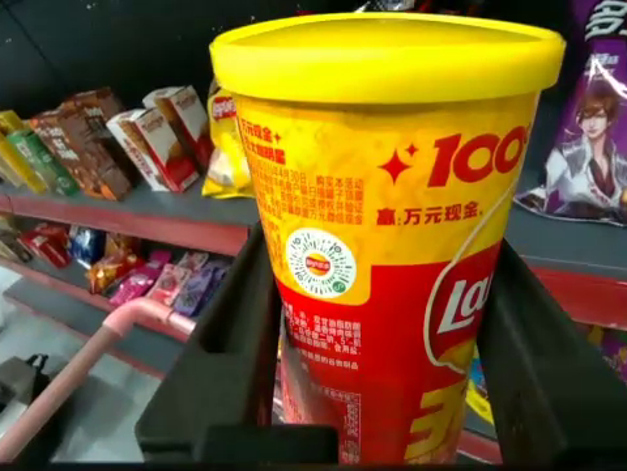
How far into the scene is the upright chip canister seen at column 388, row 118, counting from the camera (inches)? 2.3 in
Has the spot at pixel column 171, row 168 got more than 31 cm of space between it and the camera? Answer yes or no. Yes
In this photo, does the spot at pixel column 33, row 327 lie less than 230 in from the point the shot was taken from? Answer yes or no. Yes
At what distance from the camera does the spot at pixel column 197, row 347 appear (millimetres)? 79 mm
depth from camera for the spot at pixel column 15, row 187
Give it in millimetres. 1185 mm
